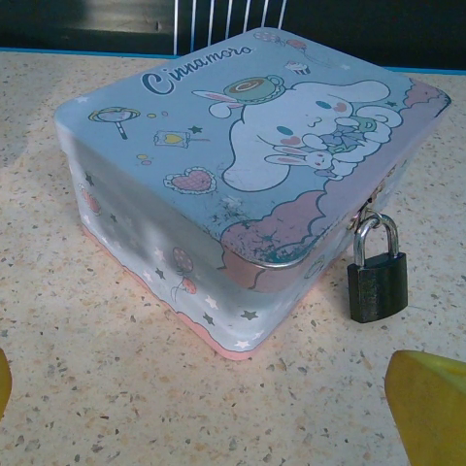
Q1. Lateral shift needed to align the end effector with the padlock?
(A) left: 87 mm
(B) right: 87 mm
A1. B

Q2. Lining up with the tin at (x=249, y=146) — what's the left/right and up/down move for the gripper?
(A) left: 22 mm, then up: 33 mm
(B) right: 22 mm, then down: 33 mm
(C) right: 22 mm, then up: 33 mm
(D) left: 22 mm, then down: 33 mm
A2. C

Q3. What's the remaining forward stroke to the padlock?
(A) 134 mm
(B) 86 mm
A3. B

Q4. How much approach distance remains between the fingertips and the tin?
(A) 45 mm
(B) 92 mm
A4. B

